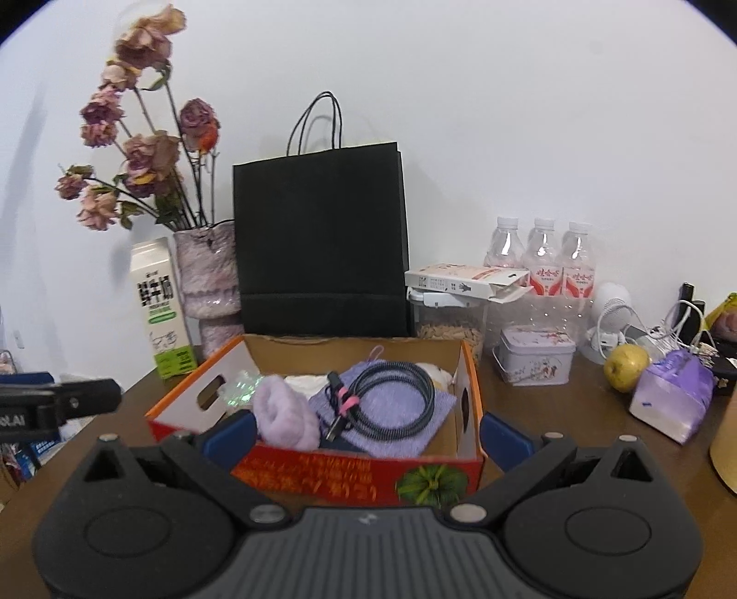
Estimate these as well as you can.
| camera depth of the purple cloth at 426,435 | 12.3 inches. |
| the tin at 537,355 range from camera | 16.9 inches. |
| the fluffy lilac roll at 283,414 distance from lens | 11.6 inches. |
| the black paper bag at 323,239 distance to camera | 17.6 inches. |
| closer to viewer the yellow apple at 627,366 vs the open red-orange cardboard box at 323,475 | The open red-orange cardboard box. |
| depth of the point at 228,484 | 2.5 inches. |
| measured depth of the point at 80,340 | 30.5 inches. |
